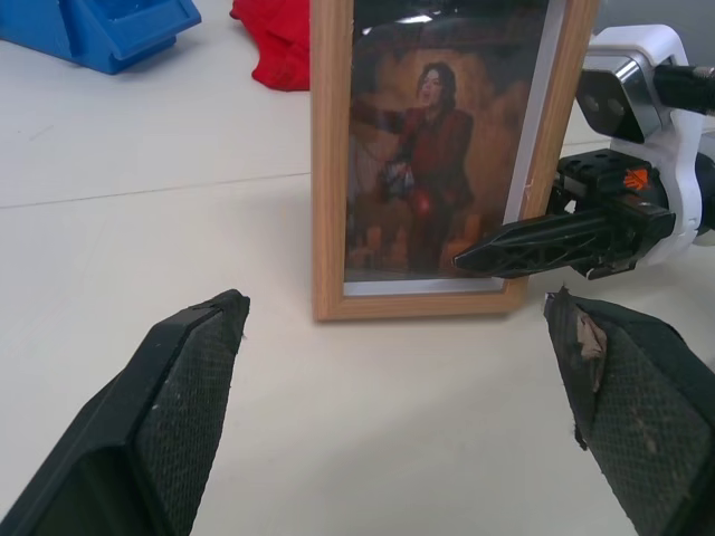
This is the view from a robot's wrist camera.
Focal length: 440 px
Input: Which one is farther, camera-wise: the spot at (421, 296) or the spot at (269, 60)?
Output: The spot at (269, 60)
Input: camera distance: the spot at (477, 20) less than the spot at (487, 229)? True or false?
Output: True
Input: The spot at (647, 69) is how far from the camera?
Output: 17.9 centimetres
Input: Tell me the distance between the camera and the spot at (613, 133).
Output: 20.6 centimetres
Input: Please tell me the depth of the spot at (134, 88) as seen from the camera.
Output: 37.4 centimetres
Input: Checking: how far is the spot at (269, 60) from the spot at (613, 133)?
Output: 33.2 centimetres
